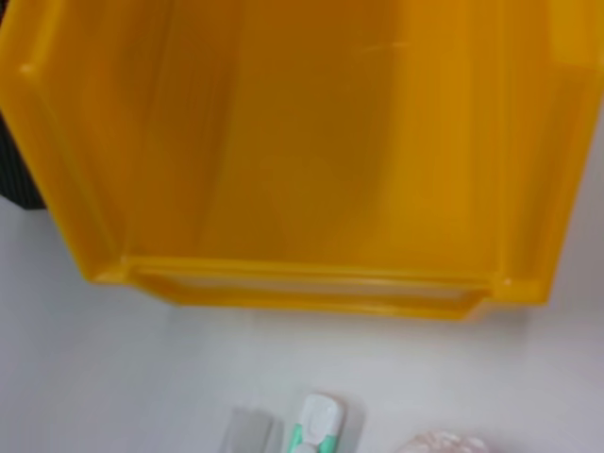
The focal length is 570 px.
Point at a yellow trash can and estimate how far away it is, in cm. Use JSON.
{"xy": [312, 141], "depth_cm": 25.0}
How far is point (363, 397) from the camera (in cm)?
21.2
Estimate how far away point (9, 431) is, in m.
0.23
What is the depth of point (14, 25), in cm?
14.3
